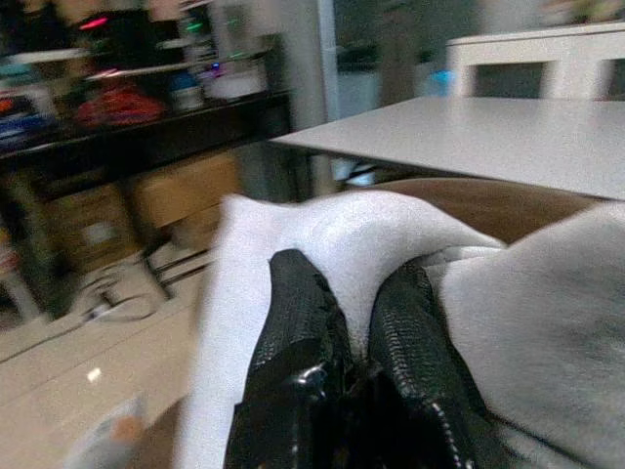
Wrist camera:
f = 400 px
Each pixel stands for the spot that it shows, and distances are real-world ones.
The point at x=406, y=239 lies at a distance from the point at x=417, y=218 of about 0.7 cm.
The point at x=502, y=126 is more remote from the camera than the point at x=420, y=271 by 78.6 cm.
A string stretched from the point at x=453, y=285 to the point at x=457, y=231 would measure 2.0 cm.
Seen from the camera, of the point at x=238, y=288 and the point at x=457, y=231 the further one is the point at x=238, y=288.
The point at x=406, y=239 sits 7.7 cm from the camera.
